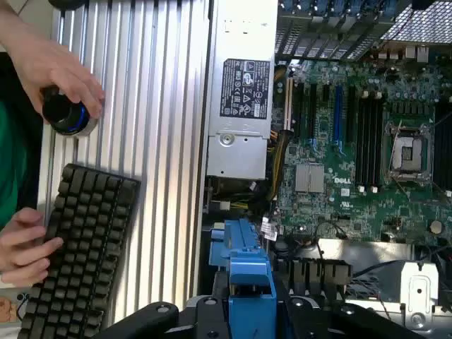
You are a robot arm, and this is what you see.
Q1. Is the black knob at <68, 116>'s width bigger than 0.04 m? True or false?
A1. True.

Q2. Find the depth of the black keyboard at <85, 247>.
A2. 42.5 cm.

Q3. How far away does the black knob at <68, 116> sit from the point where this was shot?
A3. 42.1 cm.

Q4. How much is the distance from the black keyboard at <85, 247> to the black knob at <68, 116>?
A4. 20.3 cm.

